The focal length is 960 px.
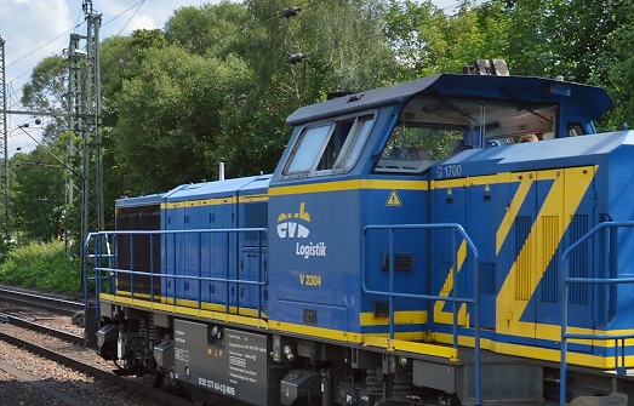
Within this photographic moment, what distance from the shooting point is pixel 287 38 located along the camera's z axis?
31647 mm

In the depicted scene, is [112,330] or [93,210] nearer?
[112,330]

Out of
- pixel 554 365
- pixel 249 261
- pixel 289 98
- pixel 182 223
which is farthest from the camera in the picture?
pixel 289 98

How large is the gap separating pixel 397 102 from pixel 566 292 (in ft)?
7.91

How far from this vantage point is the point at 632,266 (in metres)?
6.38

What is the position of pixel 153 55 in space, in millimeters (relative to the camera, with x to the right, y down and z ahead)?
(-6421, -5810, 39508)

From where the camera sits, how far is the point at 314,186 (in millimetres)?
8680

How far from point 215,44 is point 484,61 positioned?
37880mm

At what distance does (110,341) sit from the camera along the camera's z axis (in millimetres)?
14656

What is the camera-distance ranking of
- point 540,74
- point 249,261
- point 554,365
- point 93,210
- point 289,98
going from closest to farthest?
point 554,365
point 249,261
point 540,74
point 289,98
point 93,210

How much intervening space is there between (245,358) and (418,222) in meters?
2.93

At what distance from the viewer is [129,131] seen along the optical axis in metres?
35.3

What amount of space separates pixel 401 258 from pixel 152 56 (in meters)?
33.2

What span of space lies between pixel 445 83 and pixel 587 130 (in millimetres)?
1458

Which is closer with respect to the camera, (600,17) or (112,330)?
(112,330)

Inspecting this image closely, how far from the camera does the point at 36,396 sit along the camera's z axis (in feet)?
44.3

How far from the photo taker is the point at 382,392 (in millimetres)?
8088

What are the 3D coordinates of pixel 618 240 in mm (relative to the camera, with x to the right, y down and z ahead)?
(2011, 247, 6280)

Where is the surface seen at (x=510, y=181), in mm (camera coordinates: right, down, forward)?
(1457, -164, 7165)

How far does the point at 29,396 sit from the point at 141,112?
22277 mm

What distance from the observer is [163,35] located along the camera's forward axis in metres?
58.8

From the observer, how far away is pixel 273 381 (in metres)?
9.59
